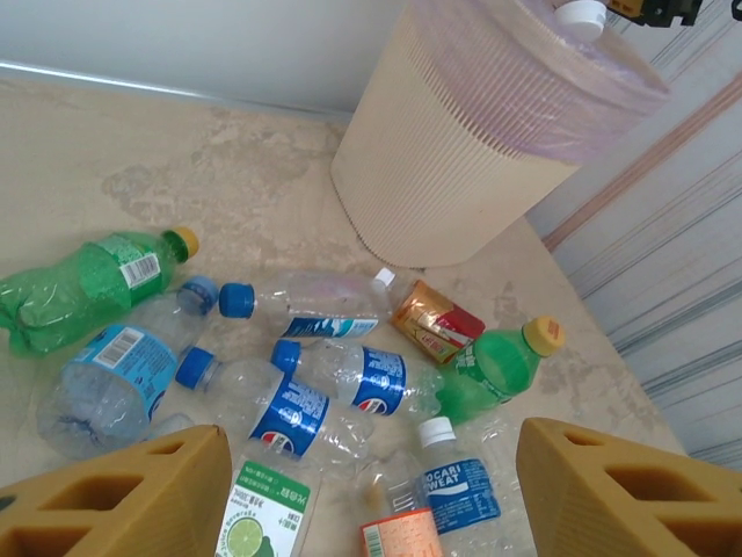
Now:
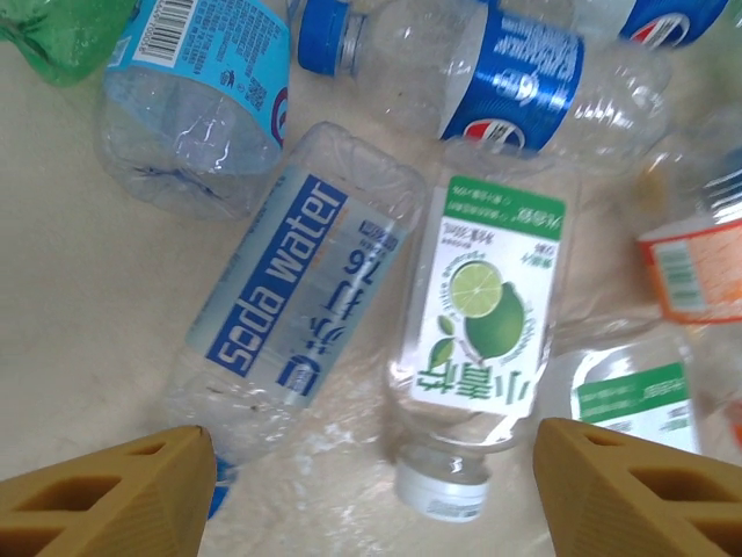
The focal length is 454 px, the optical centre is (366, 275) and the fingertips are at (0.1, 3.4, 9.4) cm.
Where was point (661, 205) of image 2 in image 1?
[378, 507]
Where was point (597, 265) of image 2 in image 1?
[338, 545]
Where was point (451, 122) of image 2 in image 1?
[255, 430]
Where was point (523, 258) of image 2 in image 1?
[279, 520]
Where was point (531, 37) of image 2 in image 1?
[302, 394]
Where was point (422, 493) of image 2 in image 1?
out of view
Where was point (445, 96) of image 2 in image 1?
[253, 415]
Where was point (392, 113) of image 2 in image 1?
[222, 417]
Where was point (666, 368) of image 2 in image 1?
out of view
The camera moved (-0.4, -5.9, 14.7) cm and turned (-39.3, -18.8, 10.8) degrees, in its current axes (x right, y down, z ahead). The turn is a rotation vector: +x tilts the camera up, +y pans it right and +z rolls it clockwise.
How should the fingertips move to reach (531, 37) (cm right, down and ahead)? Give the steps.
Match in image 1: (302, 394)
Lens distortion: small
Corrected for the turn = (302, 394) rotated by (39.3, 18.8, -10.8) degrees = (452, 61)
Shift in x = 452 - 531 = -79 px
Pixels from centre = 452 - 366 = 86 px
Depth = (focal length × move right - pixels from centre × move ahead) / shift = (454 × (-0.4) - 86 × 14.7) / (-79) = (-181.6 - 1264.2) / (-79) = -1445.8 / (-79) = 18.3 cm
Right of the camera ≈ 6.7 cm
Down from the camera ≈ -9.8 cm
From the fingertips = (right, down, depth) - fingertips = (6.7, -9.8, 18.3) - (0.1, 3.4, 9.4) = (6.6, -13.2, 8.9) cm
Between the fingers? no
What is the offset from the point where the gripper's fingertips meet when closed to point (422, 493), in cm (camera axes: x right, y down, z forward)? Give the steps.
Match in image 1: out of view, so can't triangulate
Depth by eye ≈ 18.5 cm
Right of the camera = (x - centre x) × depth / focal length = (422 - 366) × 18.5 / 454 = 2.3 cm
Down from the camera = (y - centre y) × depth / focal length = (493 - 275) × 18.5 / 454 = 8.9 cm
From the fingertips = (right, down, depth) - fingertips = (2.3, 8.9, 18.5) - (0.1, 3.4, 9.4) = (2.2, 5.5, 9.1) cm
Between the fingers? no
